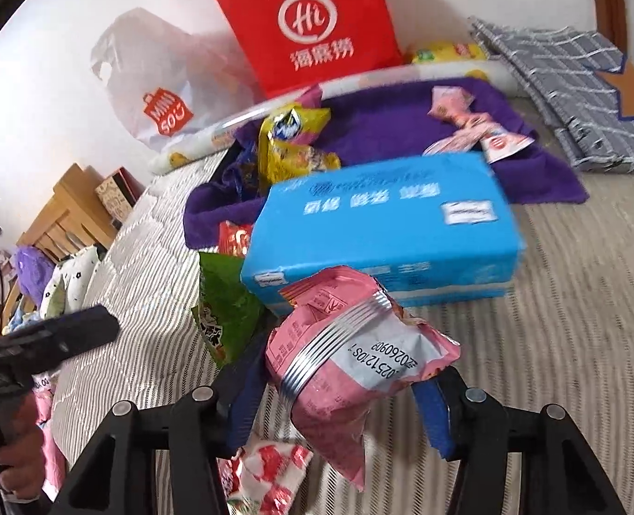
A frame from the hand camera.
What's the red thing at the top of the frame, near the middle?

It's a red shopping bag with a white "Hi" logo and Chinese characters on it.

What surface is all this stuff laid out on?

It's on a bed or similar padded surface with a striped, greyish-beige fabric cover.

Which one's further back, pixel [351, 508] or the pink snack packet seen at [347, 368]?

Pixel [351, 508]

Work out how much farther pixel [129, 198] lies from the camera than pixel [187, 116] does.

33.0 centimeters

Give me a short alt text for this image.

Gripper holding a small pink packet

